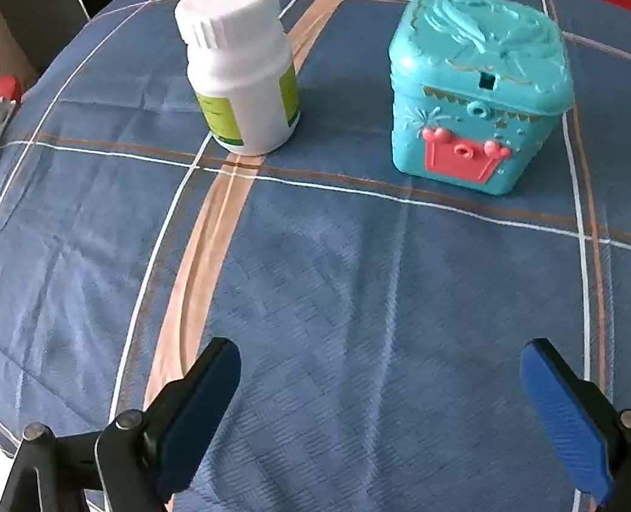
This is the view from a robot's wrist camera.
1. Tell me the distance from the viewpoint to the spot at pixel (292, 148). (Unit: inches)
About 9 inches
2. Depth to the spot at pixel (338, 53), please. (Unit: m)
About 0.25 meters
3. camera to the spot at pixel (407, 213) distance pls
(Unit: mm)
About 189 millimeters
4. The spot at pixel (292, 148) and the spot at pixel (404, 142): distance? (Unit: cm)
About 7 centimeters
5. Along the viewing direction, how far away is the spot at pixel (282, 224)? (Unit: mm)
About 198 millimeters
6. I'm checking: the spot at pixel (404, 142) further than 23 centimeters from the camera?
Nope
